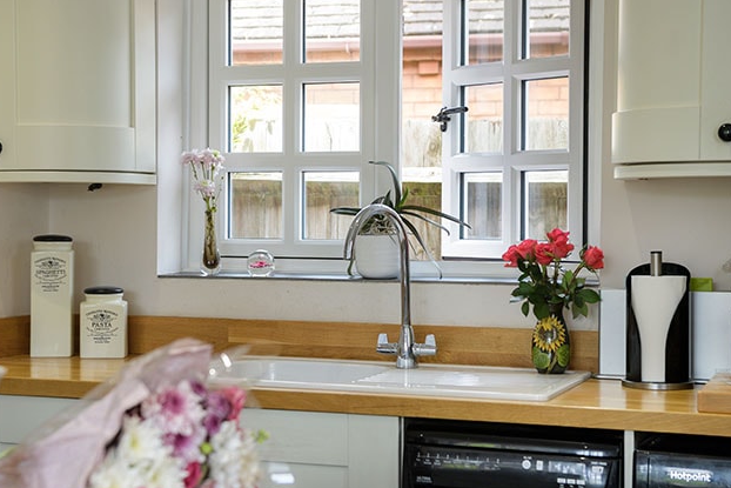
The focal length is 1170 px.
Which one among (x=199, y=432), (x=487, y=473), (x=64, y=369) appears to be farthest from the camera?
(x=64, y=369)

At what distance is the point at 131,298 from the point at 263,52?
0.87 meters

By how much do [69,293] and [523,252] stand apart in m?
1.33

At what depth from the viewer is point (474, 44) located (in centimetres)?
348

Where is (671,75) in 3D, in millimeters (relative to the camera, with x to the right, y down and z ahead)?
(717, -394, 2769)

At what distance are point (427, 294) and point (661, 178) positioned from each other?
0.70 metres

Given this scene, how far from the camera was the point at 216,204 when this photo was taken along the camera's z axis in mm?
3636

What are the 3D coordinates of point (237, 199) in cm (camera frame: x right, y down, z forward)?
(-41, -14, 370)

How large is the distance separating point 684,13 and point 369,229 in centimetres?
108

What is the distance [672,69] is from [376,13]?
1056mm

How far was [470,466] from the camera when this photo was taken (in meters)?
2.57

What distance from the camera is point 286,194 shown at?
3.63 metres

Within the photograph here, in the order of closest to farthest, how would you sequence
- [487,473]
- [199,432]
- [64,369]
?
[199,432]
[487,473]
[64,369]

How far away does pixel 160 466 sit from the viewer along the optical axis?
4.66ft

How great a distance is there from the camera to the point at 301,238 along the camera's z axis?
144 inches

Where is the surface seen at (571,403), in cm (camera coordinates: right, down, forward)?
(45, 35, 257)

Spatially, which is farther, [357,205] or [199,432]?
[357,205]

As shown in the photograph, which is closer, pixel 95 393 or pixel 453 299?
pixel 95 393

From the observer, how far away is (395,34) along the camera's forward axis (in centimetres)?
351

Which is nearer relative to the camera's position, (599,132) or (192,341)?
(192,341)

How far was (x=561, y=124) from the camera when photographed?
11.1 feet

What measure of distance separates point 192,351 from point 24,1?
2.04 meters

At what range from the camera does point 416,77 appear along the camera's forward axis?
357 centimetres
